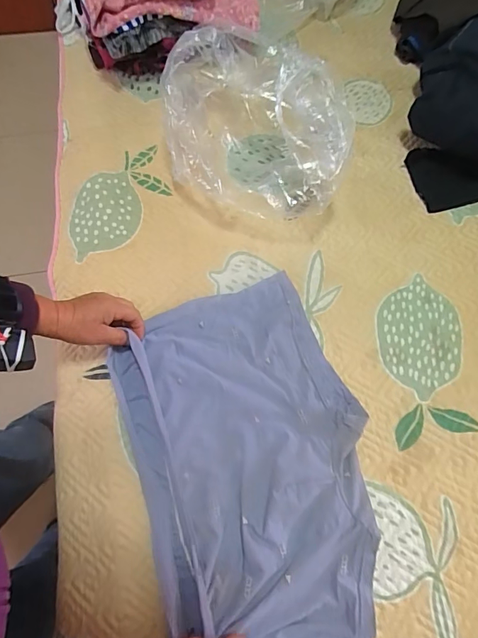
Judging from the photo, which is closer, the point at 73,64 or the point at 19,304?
the point at 19,304

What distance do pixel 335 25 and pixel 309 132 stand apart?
46.6cm

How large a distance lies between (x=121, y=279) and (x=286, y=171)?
298mm

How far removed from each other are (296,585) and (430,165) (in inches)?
25.38

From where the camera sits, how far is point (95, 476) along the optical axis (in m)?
0.52

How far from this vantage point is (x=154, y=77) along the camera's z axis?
0.78 metres

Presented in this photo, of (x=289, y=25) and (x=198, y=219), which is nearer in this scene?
(x=198, y=219)

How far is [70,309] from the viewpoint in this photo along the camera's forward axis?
0.50 metres

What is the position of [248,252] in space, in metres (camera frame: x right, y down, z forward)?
(0.010, -0.110, 0.658)

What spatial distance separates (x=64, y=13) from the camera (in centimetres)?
81.7

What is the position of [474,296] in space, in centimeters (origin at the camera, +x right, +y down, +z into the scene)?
(34.1, -4.2, 66.6)

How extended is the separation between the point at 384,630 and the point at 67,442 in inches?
16.38

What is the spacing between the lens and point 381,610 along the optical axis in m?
0.51

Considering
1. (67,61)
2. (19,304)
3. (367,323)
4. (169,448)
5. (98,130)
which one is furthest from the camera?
(67,61)

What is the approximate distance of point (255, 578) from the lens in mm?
492

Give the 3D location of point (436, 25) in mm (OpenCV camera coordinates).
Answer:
(345, -529, 755)

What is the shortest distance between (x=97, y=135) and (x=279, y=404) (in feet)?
1.79

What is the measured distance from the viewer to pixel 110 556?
19.41 inches

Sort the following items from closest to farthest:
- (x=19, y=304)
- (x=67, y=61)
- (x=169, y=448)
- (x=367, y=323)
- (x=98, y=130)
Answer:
(x=19, y=304) < (x=169, y=448) < (x=367, y=323) < (x=98, y=130) < (x=67, y=61)

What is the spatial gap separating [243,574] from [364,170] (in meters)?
0.61

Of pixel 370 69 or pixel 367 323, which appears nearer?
pixel 367 323

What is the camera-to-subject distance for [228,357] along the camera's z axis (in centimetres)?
59.2

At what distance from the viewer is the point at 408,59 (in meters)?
0.82
